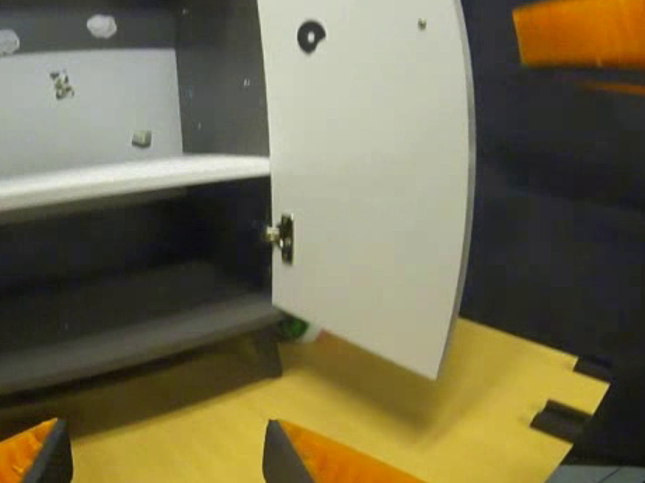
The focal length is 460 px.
Q1. Can you see a cabinet? Answer in JSON.
A1. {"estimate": true}

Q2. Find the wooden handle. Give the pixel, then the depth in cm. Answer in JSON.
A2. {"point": null, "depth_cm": null}

